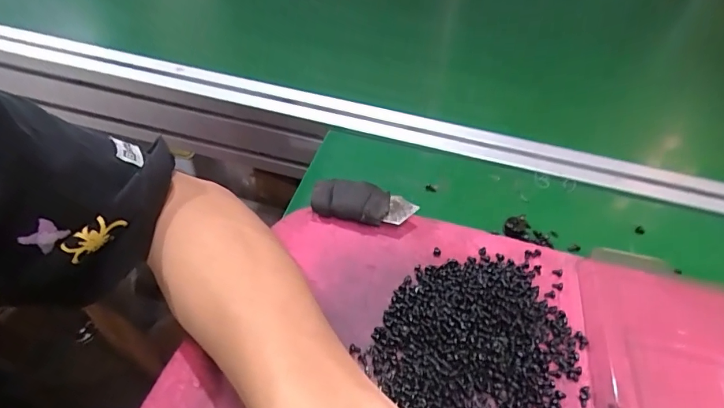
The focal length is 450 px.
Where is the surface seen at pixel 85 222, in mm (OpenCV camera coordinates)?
(-149, 10, 243)

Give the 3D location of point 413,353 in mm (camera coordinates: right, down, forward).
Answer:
(29, 85, 256)

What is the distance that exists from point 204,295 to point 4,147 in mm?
119

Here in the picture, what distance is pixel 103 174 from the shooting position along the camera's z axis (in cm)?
25.3

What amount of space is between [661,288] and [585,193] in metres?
0.089

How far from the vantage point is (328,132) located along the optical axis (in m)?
0.414

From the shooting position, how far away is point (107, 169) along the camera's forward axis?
0.260 metres

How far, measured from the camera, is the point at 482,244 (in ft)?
1.032

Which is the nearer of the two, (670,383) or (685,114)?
(670,383)

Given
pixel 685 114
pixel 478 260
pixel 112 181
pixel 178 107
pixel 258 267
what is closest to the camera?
pixel 258 267

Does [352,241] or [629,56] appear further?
[629,56]

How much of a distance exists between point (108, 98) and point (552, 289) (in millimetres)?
464

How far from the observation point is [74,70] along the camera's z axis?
1.533 feet

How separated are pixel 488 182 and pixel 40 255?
31.3 centimetres

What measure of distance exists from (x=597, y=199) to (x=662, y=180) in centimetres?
8.7

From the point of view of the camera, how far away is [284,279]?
0.743 feet

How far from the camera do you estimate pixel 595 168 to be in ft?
1.302

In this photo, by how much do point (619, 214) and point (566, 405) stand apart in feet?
0.547

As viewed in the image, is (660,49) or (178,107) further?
(660,49)

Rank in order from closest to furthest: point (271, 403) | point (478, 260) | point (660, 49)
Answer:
1. point (271, 403)
2. point (478, 260)
3. point (660, 49)

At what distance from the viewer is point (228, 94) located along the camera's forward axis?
0.441 meters

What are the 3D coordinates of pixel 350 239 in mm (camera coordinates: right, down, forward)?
(-8, 25, 314)

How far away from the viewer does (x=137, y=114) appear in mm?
479
